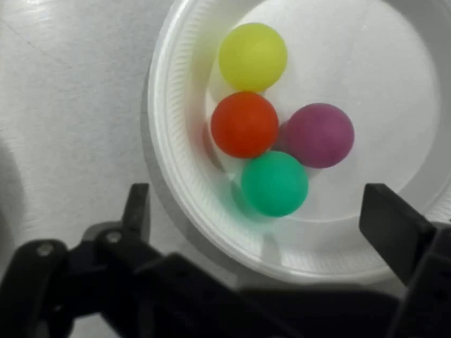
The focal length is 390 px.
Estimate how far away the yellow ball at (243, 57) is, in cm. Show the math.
Physical size ≈ 4.0 cm
Endpoints: (218, 57), (287, 57)
Size in pixels = 287 - 218 = 69 px
Depth = focal length · physical size / size in pixels = 390 · 4.0 / 69 = 22.6 cm
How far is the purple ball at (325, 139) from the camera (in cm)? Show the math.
Physical size ≈ 3.7 cm
Endpoints: (293, 114), (346, 156)
Size in pixels = √((346 - 293)² + (156 - 114)²) = 68 px
Depth = focal length · physical size / size in pixels = 390 · 3.7 / 68 = 21.2 cm
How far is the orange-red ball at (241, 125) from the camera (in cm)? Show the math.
Physical size ≈ 3.8 cm
Endpoints: (210, 125), (278, 125)
Size in pixels = 278 - 210 = 68 px
Depth = focal length · physical size / size in pixels = 390 · 3.8 / 68 = 21.8 cm
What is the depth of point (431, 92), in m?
0.252
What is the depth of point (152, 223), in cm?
25.5
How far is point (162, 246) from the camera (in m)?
0.256
